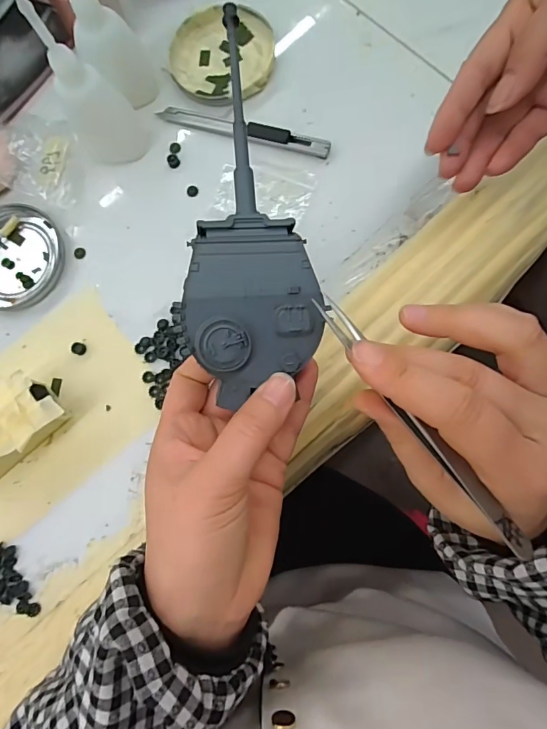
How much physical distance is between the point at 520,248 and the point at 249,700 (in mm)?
304

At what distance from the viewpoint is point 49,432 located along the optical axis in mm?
296

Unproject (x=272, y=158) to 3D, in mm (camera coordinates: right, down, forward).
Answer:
(0, -146, 308)

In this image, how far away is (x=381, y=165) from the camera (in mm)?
303

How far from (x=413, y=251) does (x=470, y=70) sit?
0.100m

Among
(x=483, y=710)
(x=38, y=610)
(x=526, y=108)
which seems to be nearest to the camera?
(x=483, y=710)

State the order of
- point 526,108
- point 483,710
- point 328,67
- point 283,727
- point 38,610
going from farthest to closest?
1. point 328,67
2. point 38,610
3. point 526,108
4. point 283,727
5. point 483,710

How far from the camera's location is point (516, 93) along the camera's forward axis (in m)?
0.208

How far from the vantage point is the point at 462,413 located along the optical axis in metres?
0.151

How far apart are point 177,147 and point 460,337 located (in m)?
0.257

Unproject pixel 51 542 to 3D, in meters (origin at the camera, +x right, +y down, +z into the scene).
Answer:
(-0.146, 0.117, 0.288)

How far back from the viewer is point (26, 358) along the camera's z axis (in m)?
0.305

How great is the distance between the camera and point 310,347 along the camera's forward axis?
20.3cm

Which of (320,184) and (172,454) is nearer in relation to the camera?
(172,454)

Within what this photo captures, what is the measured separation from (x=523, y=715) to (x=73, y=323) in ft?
1.060

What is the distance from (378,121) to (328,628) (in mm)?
349

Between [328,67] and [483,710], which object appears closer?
[483,710]

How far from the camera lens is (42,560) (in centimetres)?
28.6

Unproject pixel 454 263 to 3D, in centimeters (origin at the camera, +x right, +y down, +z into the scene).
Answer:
(11.5, -6.5, 27.8)

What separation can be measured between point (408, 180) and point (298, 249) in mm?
147

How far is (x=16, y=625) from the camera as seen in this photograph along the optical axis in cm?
27.7

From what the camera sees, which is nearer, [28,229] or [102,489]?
[102,489]

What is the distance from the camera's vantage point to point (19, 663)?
0.276 m
